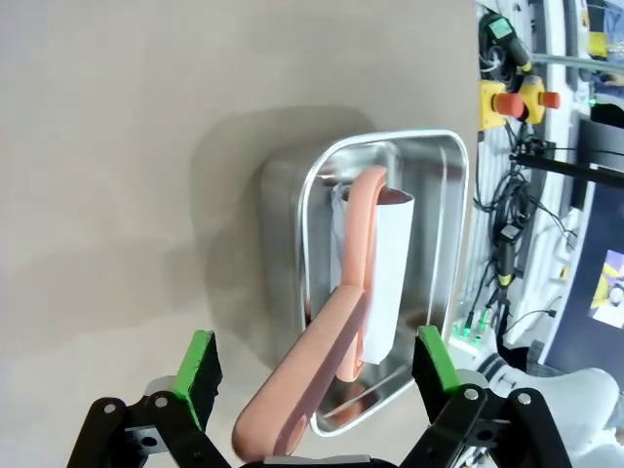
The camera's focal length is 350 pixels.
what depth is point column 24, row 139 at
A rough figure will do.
111 millimeters

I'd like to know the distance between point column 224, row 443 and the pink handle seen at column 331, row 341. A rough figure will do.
159 millimeters

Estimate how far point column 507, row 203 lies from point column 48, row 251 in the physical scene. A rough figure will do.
792 millimeters

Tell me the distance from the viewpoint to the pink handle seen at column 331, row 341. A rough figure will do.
140 millimeters

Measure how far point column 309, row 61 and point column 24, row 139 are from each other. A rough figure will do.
151 millimeters

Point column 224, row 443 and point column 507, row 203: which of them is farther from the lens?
point column 507, row 203

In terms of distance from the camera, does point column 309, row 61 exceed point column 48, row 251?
yes

